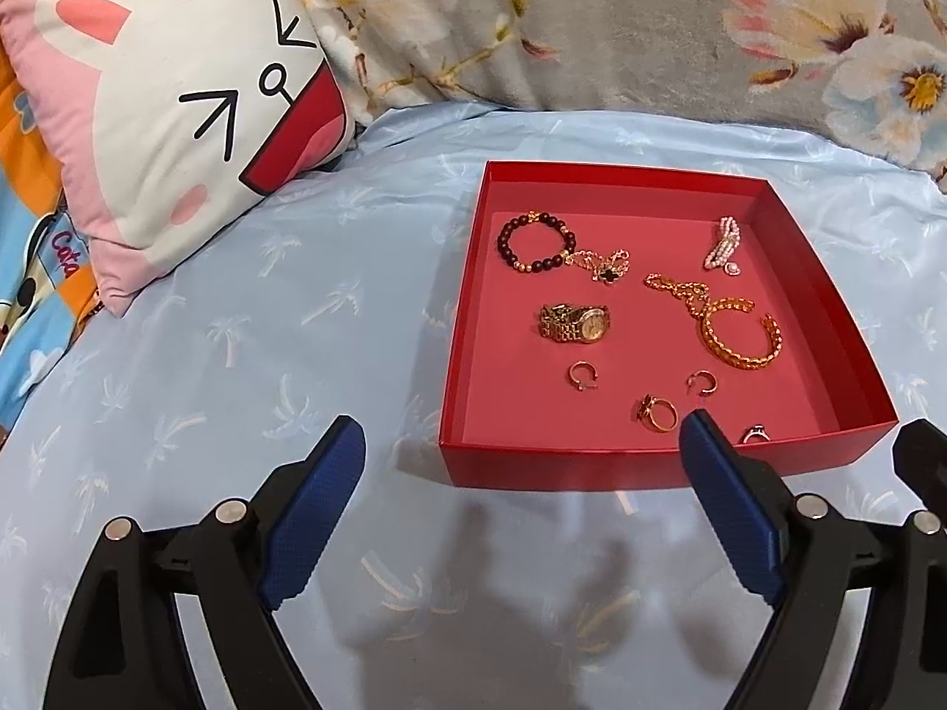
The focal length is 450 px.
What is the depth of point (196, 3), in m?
0.271
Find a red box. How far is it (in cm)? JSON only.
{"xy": [516, 429], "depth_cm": 23.5}
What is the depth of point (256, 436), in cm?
22.1
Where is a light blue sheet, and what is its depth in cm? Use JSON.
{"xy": [597, 623], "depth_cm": 15.9}
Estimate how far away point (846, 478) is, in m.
0.200
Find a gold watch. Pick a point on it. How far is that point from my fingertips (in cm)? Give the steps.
Where the fingertips would meet: at (517, 408), depth ≈ 13.1 cm
Gold watch: at (561, 322), depth ≈ 27.3 cm
Ahead = object depth − fingertip depth = 27.3 − 13.1 = 14.2 cm
Right of the fingertips ≈ 2.6 cm
Down from the fingertips ≈ -1.5 cm
Distance = √(ahead² + right² + down²) = √(14.2² + 2.6² + (-1.5)²) = 14.5 cm
